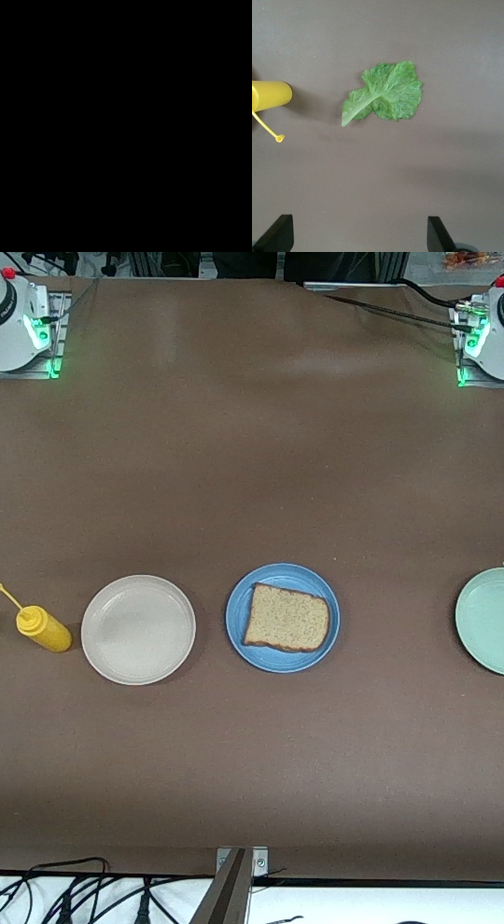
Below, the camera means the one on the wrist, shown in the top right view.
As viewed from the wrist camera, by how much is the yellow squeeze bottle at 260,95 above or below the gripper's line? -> 4.0 inches up.
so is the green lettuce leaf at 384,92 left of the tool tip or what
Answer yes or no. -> No.
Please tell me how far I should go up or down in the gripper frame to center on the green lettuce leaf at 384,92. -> 4.4 inches up.
